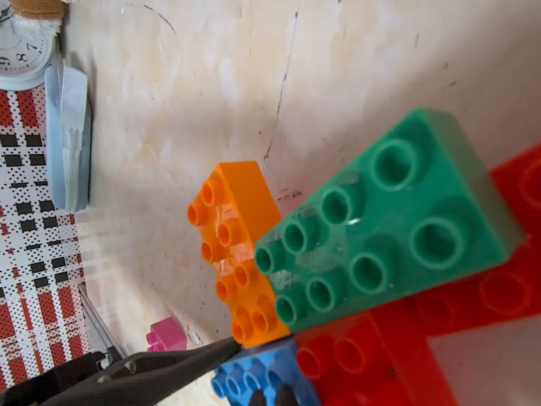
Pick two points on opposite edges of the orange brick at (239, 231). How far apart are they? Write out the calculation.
Actual span ≈ 6.3 cm
Opposite edges: (216, 169), (279, 338)
Span in pixels = √((279 - 216)² + (338 - 169)²) = 180 px
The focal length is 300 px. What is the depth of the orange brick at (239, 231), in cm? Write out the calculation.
Distance from the camera = focal length × actual span / span in pixels = 300 × 6.3 / 180 = 10.5 cm
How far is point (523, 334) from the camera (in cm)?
8.4
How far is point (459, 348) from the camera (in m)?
0.097
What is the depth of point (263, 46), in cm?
13.3
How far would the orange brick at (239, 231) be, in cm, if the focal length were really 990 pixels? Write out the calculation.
Distance from the camera = focal length × actual span / span in pixels = 990 × 6.3 / 180 = 34.6 cm
